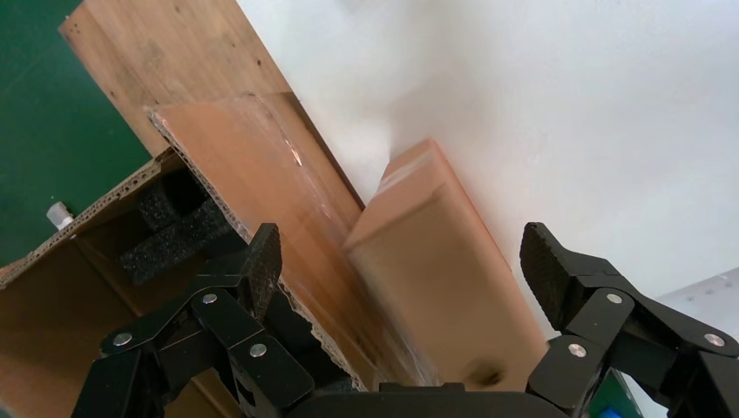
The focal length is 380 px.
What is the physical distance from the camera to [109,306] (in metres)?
0.43

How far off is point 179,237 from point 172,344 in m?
0.35

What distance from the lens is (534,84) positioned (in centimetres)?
35.9

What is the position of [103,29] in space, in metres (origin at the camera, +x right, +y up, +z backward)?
(-0.263, 0.182, -0.369)

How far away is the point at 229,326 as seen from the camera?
96 millimetres

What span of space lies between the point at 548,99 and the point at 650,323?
0.31 m

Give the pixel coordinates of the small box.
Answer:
(444,279)

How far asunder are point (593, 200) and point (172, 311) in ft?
1.37

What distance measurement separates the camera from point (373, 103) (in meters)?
0.38

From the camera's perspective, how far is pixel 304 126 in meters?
0.39

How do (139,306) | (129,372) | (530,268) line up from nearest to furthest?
(129,372), (530,268), (139,306)

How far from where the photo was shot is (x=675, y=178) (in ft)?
1.26

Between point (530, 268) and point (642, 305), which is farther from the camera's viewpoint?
point (530, 268)

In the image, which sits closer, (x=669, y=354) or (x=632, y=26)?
(x=669, y=354)

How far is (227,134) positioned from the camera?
0.25 metres

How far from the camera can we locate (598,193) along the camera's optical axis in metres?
0.40

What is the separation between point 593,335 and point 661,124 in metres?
0.38

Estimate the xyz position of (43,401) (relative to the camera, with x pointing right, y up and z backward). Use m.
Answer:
(-0.312, -0.179, -0.360)
